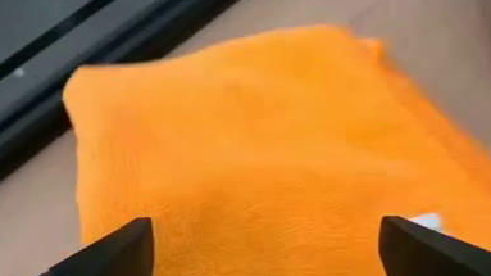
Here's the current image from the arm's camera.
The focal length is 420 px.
What's the straight-line gap from fingertip to the orange towel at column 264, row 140, in inches? No need to be exact. Digits only.
Answer:
3
